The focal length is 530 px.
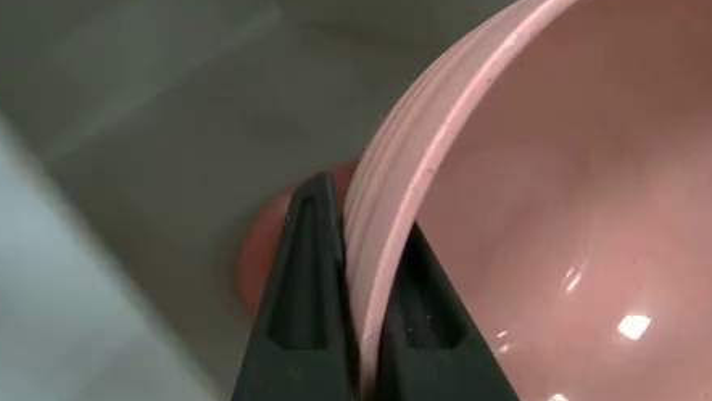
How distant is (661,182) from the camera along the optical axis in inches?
6.36

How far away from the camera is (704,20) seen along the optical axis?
0.124 metres

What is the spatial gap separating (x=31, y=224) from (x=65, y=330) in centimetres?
2.8

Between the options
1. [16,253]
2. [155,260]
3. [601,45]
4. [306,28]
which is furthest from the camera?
[306,28]

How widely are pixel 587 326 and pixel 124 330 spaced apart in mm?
135

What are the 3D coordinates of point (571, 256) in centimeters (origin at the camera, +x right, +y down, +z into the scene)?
(6.5, 1.7, 16.6)

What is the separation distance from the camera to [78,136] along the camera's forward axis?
1.813 feet

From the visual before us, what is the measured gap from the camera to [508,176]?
15.2 centimetres

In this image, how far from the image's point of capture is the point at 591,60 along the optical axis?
135mm

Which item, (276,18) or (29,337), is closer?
(29,337)

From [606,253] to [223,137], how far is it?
43.3 cm

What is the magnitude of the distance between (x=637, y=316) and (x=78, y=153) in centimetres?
54.3

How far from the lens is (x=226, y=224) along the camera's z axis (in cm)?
45.2

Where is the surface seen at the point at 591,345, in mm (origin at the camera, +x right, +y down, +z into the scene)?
(72, 45, 166)

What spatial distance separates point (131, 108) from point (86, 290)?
52.0cm

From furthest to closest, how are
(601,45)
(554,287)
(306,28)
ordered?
1. (306,28)
2. (554,287)
3. (601,45)

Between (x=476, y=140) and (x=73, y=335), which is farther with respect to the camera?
(x=476, y=140)

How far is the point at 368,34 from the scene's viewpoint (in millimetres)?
580

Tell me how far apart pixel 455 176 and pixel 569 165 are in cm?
3.8

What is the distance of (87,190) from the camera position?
1.650 ft

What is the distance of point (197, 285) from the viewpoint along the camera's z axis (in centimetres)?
41.1

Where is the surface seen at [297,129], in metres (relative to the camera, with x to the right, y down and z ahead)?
(-0.059, -0.070, 0.526)

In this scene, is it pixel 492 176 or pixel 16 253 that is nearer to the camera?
pixel 16 253
